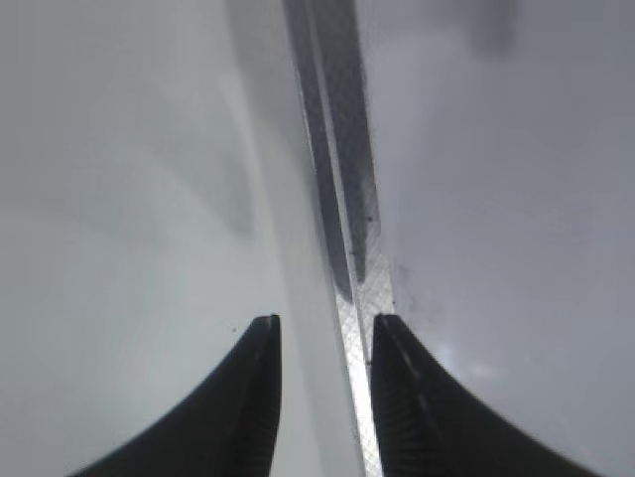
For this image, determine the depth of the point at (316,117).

14.7 cm.

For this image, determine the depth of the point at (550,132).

14.9 cm.

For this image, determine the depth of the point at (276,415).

11.0 cm.

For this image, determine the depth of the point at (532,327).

17.2 cm.

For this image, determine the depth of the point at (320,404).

18.6 cm.

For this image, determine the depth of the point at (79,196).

15.5 cm.

